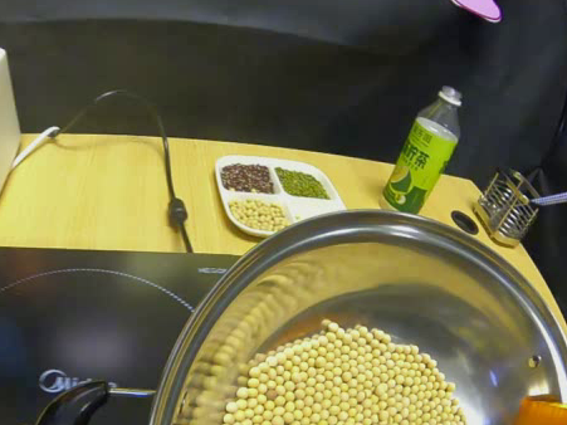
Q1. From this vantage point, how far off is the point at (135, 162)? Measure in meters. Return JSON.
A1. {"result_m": 0.397}

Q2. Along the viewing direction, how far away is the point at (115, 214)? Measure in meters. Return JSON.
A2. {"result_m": 0.320}

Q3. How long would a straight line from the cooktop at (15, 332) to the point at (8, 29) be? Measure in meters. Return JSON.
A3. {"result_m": 0.469}

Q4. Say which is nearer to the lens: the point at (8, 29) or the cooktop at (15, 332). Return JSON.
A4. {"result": "cooktop at (15, 332)"}

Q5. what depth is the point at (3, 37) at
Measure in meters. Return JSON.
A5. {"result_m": 0.398}

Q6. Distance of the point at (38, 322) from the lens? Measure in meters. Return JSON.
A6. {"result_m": 0.185}

